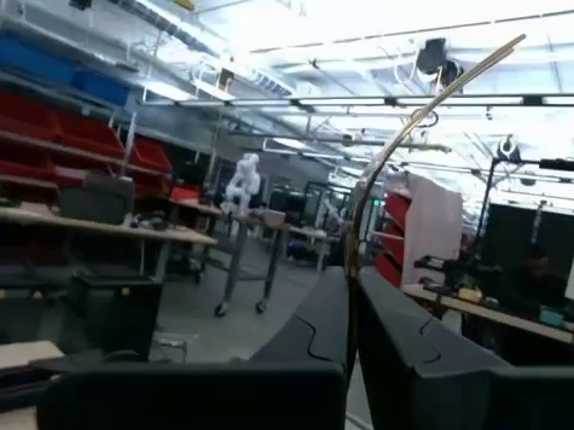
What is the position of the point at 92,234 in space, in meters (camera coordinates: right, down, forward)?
(-1.575, 0.163, 3.249)

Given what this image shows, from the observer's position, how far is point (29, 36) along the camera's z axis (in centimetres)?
327.6

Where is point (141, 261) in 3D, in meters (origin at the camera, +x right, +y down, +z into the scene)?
(-1.195, 0.386, 3.296)

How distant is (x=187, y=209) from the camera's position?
4112 mm

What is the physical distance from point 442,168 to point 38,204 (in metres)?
3.979

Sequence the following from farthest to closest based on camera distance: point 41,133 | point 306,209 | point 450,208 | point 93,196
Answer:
point 306,209 → point 450,208 → point 41,133 → point 93,196

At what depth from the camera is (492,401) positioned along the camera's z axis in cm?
3.9

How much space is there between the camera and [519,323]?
199.0 centimetres

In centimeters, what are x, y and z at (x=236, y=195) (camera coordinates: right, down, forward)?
(-47.0, -18.7, 370.8)

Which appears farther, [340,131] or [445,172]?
[340,131]

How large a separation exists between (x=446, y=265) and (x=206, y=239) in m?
1.833

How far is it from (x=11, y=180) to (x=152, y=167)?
1.360 meters

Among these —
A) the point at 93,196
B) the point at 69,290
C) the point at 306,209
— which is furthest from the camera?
the point at 306,209

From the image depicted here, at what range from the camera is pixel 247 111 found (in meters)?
5.484

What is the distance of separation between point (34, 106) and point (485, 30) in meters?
4.131

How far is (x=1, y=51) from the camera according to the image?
9.957 ft

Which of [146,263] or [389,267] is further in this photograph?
[389,267]

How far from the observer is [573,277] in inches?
76.62

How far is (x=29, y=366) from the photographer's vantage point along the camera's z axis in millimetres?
525

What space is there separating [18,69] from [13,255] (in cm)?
144.7

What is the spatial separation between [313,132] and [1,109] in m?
3.514

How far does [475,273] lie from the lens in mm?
2712

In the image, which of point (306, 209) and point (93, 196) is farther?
point (306, 209)
